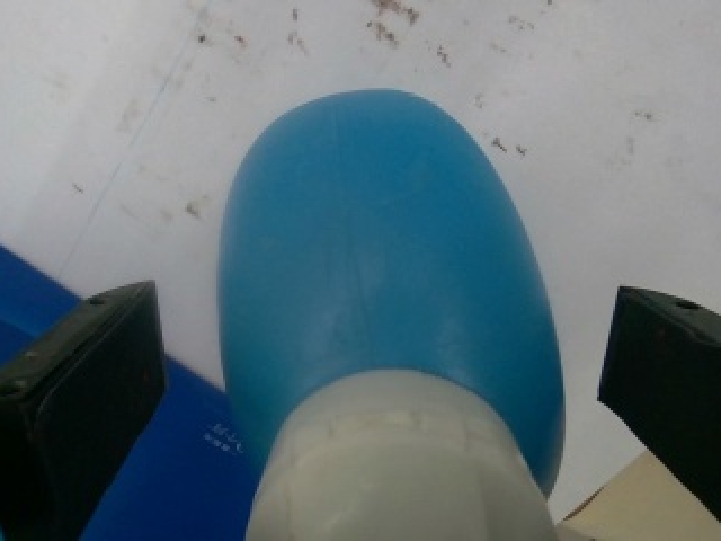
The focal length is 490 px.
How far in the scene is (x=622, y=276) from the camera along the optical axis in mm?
240

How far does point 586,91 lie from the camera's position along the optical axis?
0.21m

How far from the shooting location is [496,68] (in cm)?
21.2

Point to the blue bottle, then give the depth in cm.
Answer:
[384, 269], 7.9 cm

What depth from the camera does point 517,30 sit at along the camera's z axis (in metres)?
0.21

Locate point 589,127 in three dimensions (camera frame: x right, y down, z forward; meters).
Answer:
(0.100, -0.063, 0.219)

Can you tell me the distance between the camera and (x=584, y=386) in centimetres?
25.6

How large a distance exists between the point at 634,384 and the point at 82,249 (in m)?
0.24

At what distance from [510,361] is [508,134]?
6.57 inches

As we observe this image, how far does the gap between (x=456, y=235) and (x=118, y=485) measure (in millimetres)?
165

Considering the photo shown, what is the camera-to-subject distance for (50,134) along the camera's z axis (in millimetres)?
219

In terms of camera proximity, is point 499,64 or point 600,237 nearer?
point 499,64

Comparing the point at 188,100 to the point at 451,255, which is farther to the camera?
the point at 188,100

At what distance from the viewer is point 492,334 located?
8.4cm

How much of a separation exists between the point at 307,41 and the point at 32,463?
0.19 metres

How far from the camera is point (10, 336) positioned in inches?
7.69

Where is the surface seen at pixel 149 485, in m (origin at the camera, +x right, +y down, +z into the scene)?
(-0.083, 0.084, 0.185)
